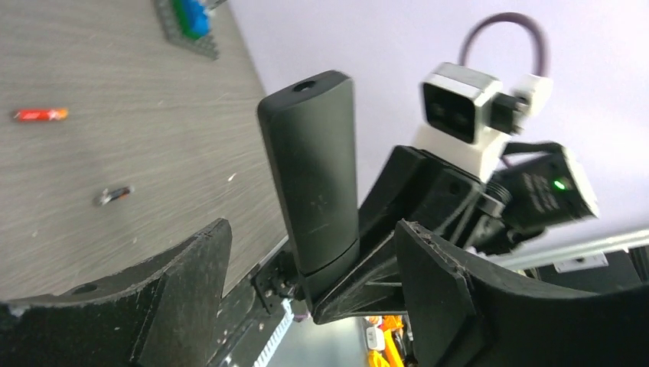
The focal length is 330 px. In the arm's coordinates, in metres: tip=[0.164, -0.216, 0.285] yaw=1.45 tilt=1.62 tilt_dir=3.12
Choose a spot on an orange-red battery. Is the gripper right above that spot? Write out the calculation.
Orange-red battery: at (57, 114)
Spot straight below the gripper: (317, 225)
Offset right in the image ≈ -0.075 m
Offset up in the image ≈ 0.190 m
Image right, in the arm's axes = (cos(yaw), sin(yaw)) = (cos(1.45), sin(1.45)) = (0.121, 0.993)
Image up, in the arm's axes = (-sin(yaw), cos(yaw)) = (-0.993, 0.121)
Move = offset right × image right + offset up × image up = -0.075 × (0.121, 0.993) + 0.190 × (-0.993, 0.121) = (-0.198, -0.051) m
New position = tip + move = (0.164, -0.216) + (-0.198, -0.051) = (-0.034, -0.267) m
Distance to move = √((-0.198)² + (-0.051)²) = 0.204 m
Lined up (within 0.02 m)? 0.204 ≥ 0.02, so no
